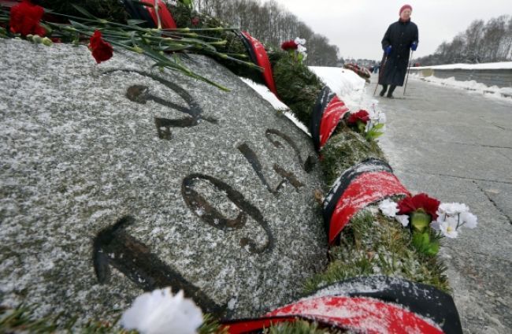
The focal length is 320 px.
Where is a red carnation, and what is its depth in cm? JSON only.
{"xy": [419, 204], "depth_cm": 51.0}
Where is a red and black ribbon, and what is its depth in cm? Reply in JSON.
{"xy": [358, 193], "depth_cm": 57.4}
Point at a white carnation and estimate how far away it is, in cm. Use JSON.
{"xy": [452, 209], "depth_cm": 50.7}
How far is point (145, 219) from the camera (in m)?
0.43
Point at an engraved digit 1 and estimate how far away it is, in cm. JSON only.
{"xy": [142, 265], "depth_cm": 40.2}
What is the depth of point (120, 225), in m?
0.41
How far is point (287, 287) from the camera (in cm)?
49.1
